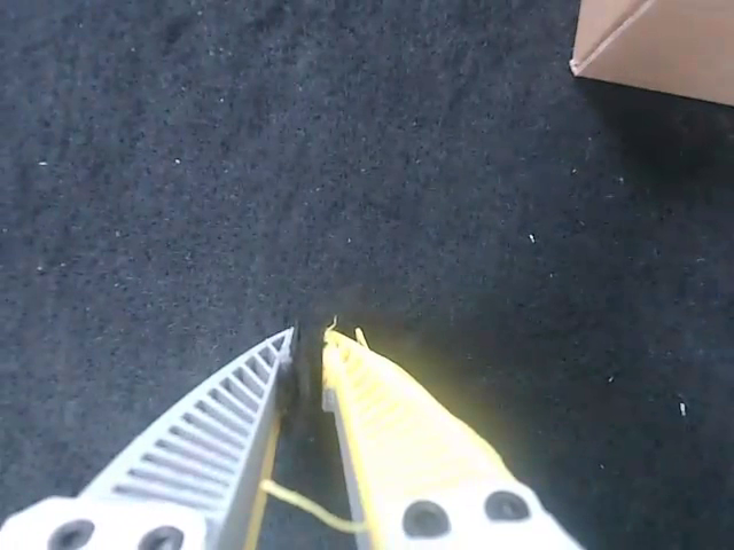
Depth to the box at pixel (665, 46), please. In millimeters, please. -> 137 mm.
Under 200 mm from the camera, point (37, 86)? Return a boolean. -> True
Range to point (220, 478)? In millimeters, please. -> 86 mm.
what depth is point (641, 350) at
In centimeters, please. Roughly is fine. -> 15 cm.
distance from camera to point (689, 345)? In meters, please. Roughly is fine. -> 0.15 m.
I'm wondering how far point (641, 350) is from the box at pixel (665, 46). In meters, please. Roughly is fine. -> 0.08 m.
